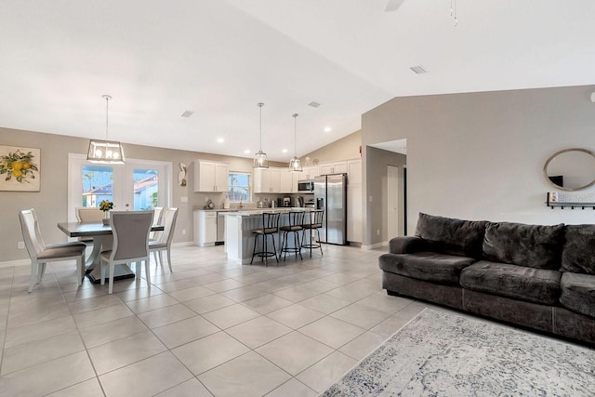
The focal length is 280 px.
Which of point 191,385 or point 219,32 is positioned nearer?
point 191,385

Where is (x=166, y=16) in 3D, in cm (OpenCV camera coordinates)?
(-137, -192, 300)

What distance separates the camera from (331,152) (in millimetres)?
8039

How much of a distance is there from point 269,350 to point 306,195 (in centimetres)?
660

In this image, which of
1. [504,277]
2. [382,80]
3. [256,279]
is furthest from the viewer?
[382,80]

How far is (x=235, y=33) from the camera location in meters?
3.41

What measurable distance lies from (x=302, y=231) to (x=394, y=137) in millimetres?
2764

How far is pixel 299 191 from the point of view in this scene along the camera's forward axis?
8367mm

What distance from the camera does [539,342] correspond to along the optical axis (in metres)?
1.69

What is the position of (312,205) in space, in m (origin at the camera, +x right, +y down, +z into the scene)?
(0.44, 0.21, 8.18)

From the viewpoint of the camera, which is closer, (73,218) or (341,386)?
(341,386)

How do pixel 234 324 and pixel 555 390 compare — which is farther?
pixel 234 324

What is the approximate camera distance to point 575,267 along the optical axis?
2676mm

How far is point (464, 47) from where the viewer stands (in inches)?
137

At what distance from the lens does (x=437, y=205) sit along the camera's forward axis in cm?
533

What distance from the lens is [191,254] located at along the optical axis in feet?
19.6

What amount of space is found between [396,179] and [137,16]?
6.45m

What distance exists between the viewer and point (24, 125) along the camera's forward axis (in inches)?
193

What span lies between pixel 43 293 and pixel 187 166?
4.11m

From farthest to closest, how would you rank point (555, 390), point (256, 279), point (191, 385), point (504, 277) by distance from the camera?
point (256, 279) > point (504, 277) > point (191, 385) > point (555, 390)

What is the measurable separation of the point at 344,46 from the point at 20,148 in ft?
18.7

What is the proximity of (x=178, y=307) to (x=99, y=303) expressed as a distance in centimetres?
93

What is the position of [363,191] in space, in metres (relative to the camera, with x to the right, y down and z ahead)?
(1.52, -0.17, 6.51)
